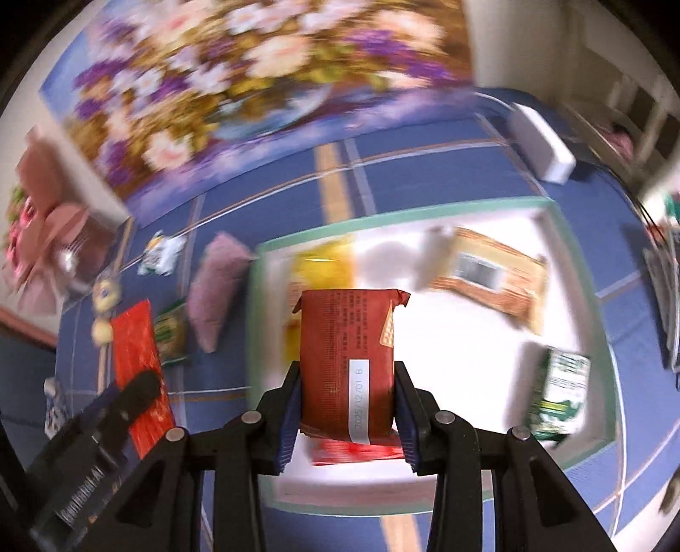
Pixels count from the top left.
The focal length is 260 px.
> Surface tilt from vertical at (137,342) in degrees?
71
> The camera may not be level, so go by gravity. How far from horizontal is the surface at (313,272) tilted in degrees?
14
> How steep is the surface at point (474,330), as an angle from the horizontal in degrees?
0
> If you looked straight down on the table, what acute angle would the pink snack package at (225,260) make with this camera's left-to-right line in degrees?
62
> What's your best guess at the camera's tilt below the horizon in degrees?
62
